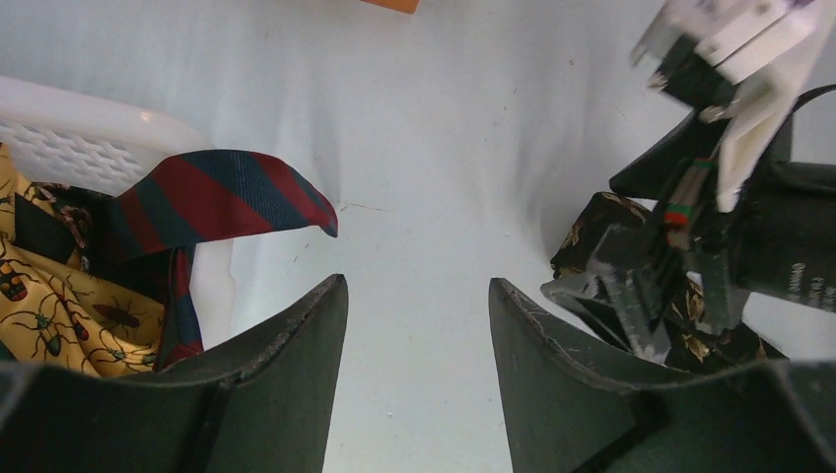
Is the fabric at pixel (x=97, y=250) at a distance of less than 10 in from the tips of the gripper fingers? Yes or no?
Yes.
